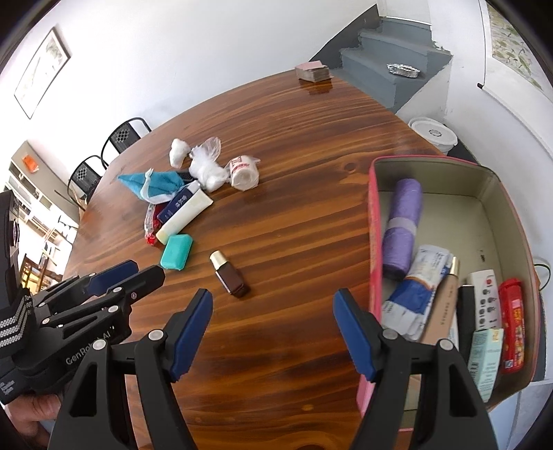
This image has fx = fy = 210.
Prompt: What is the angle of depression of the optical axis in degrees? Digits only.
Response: 52

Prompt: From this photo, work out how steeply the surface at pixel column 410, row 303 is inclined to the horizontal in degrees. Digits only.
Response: 15

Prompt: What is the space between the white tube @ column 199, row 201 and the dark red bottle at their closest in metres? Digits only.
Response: 0.092

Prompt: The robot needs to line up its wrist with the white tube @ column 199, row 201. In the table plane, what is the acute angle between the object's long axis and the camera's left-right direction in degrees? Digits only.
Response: 49

